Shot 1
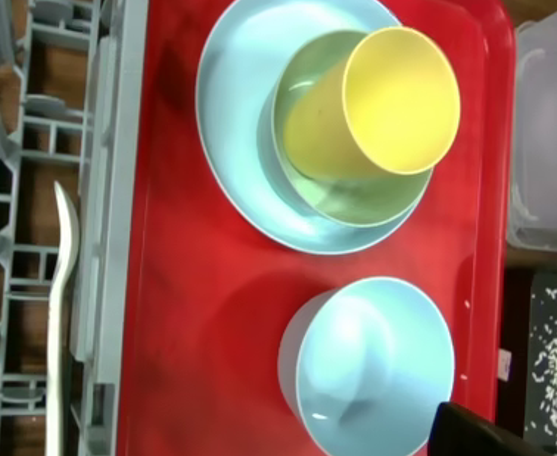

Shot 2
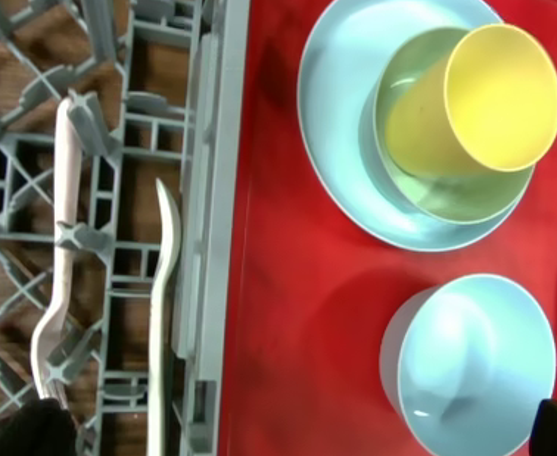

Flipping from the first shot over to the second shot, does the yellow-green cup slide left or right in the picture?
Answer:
right
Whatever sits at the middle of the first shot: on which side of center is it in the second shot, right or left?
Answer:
right
